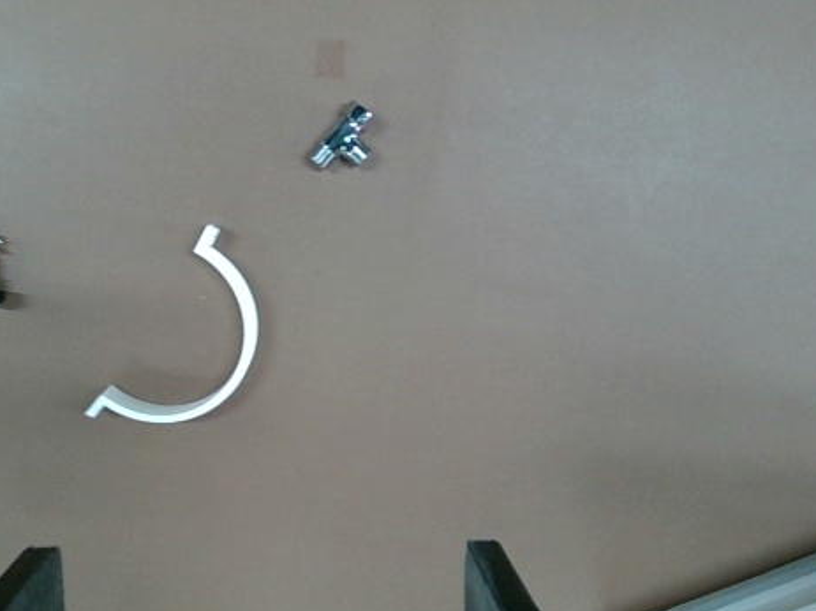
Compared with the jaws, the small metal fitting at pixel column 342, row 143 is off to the right.
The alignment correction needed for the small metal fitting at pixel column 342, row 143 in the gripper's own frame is 3.6 cm to the right and 15.5 cm up.
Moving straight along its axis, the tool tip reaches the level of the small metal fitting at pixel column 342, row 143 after 40.1 cm.
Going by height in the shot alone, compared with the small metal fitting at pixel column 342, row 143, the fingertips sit lower.
